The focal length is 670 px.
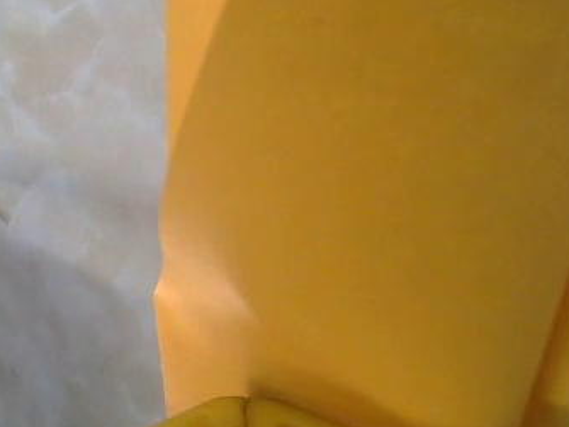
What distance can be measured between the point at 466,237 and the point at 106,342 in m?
0.080

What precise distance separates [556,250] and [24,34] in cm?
10.3

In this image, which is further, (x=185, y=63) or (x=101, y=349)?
(x=101, y=349)

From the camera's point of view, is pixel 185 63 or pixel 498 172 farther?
pixel 185 63

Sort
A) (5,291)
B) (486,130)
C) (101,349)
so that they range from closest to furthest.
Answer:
(486,130)
(101,349)
(5,291)

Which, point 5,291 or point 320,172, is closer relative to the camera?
point 320,172

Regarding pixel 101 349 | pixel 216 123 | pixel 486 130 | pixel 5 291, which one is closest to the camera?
pixel 486 130

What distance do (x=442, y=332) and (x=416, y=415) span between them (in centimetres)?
1.1

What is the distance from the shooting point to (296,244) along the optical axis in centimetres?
8.3

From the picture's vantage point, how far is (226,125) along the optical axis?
0.282ft

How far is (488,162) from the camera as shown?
6.5 cm

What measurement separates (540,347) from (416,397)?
0.016m

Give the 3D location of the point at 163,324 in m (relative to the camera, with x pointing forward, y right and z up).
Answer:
(0.108, -0.019, -0.018)

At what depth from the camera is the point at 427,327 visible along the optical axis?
0.073 metres

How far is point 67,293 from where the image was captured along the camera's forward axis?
13.3 centimetres

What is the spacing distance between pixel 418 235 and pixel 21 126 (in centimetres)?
9.3

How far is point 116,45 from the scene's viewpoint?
103 mm

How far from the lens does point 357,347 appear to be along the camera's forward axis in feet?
0.262

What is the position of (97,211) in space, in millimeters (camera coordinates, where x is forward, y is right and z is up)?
(118, -33, 0)

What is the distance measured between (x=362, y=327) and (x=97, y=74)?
2.43 inches

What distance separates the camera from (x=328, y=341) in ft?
0.270

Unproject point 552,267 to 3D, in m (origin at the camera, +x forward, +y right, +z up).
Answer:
(0.063, 0.024, -0.005)

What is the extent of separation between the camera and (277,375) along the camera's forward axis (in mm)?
89
